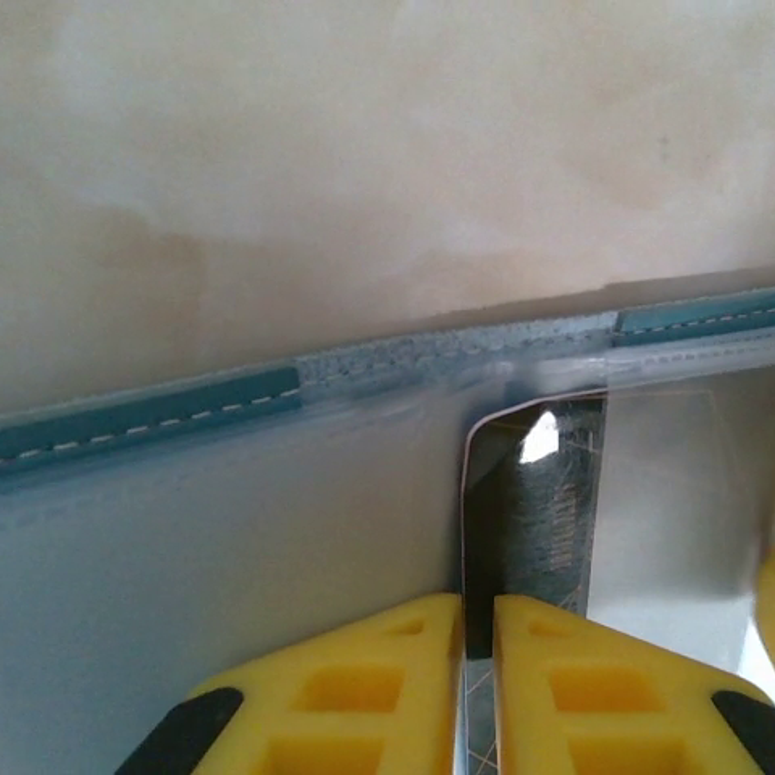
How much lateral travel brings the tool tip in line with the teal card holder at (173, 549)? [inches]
left: 1.4 in
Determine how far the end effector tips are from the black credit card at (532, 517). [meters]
0.019 m
